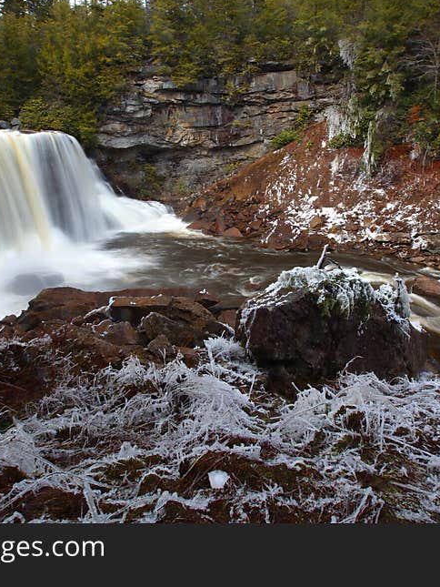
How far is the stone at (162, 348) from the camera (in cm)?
376.6
